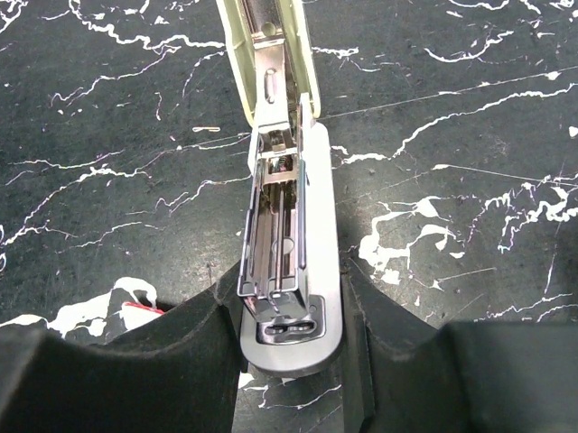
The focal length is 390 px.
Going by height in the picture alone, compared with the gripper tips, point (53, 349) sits lower.
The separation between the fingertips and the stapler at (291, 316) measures 4.1 centimetres.
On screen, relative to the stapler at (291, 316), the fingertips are higher.
